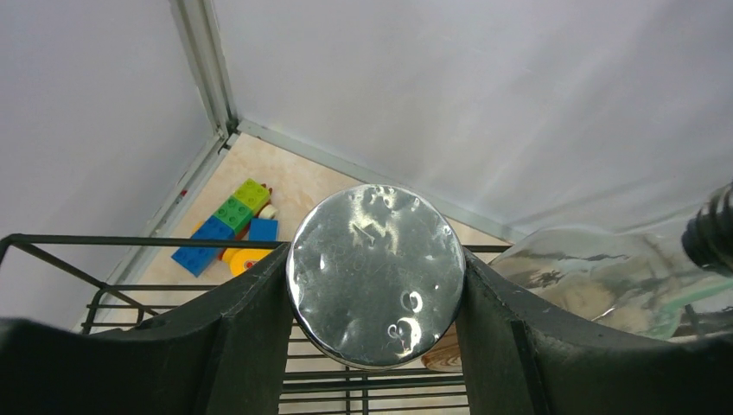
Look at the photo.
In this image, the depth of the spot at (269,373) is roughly 107 millimeters.
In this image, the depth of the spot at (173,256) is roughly 406 millimeters.
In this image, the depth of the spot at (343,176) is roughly 539 millimeters.
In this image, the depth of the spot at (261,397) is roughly 100 millimeters.
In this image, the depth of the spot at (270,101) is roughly 513 millimeters.
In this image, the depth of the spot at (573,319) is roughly 80 millimeters.
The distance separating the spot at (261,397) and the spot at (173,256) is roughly 359 millimeters.
